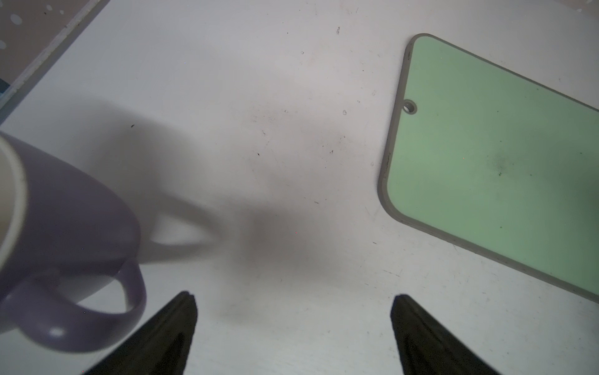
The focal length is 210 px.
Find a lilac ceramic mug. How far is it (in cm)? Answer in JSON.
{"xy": [69, 229], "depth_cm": 9.1}
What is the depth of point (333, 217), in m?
0.193
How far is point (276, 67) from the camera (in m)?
0.231
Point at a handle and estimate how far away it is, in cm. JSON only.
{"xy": [63, 326], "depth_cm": 7.0}
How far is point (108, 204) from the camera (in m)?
0.127
